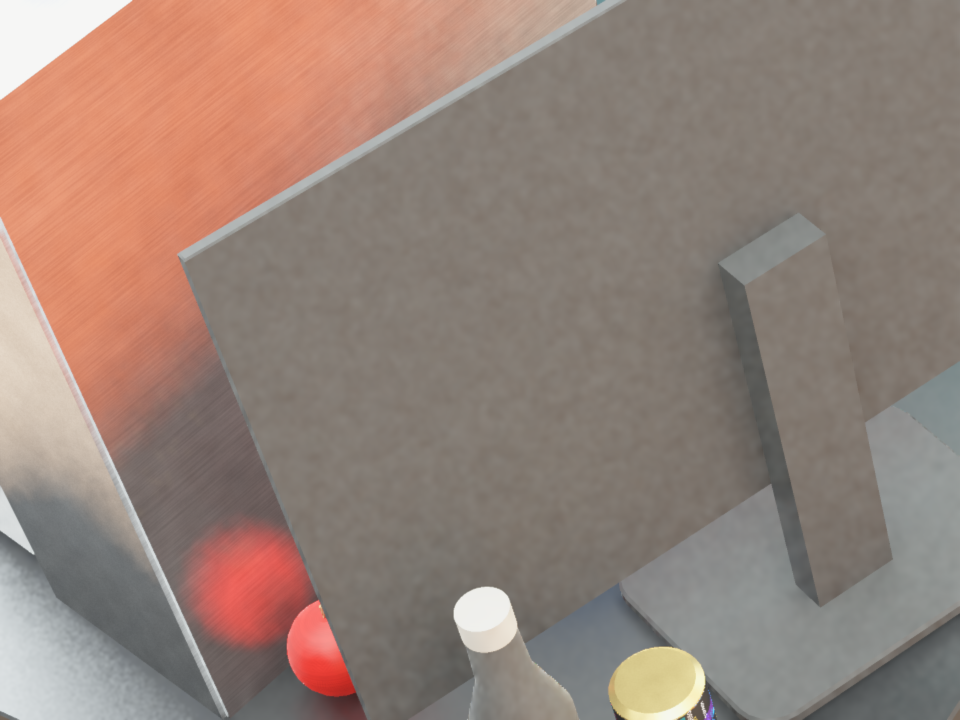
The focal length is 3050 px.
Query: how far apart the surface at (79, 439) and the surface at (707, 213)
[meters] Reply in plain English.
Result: Going straight from the surface at (79, 439) to the surface at (707, 213) covers 0.38 m.
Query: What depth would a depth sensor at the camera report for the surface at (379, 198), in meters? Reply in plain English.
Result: The camera sees the surface at (379, 198) at a depth of 1.50 m.
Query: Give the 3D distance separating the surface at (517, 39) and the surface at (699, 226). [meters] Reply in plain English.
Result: As the crow flies, the surface at (517, 39) to the surface at (699, 226) is 0.24 m.
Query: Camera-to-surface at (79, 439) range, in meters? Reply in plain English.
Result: From the lens, the surface at (79, 439) is about 1.73 m away.
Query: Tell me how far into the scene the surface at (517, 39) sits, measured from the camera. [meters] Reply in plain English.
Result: The surface at (517, 39) sits 1.82 m from the camera.
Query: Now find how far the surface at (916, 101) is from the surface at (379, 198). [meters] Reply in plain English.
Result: Going straight from the surface at (379, 198) to the surface at (916, 101) covers 0.34 m.
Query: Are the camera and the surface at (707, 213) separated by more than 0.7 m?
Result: Yes
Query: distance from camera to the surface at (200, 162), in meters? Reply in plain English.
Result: The surface at (200, 162) sits 1.68 m from the camera.
